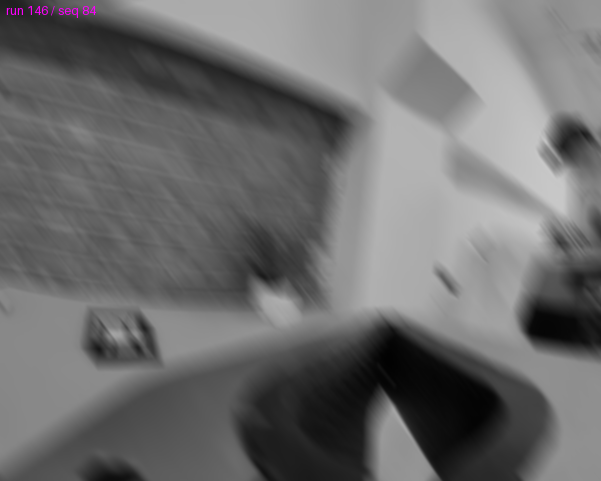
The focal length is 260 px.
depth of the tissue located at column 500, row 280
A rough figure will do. About 132 mm.
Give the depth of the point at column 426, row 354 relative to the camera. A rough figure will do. About 82 mm.
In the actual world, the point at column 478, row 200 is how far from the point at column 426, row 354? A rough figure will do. About 1751 mm.
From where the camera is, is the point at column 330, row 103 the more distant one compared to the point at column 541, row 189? No.
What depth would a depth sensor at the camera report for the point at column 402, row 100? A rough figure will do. About 767 mm.
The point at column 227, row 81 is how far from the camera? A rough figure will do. About 706 mm.
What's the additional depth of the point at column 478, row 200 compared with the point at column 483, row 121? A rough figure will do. About 293 mm.
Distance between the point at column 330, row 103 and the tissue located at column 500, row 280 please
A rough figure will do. About 817 mm.
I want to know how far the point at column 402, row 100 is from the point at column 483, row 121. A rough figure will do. About 785 mm.
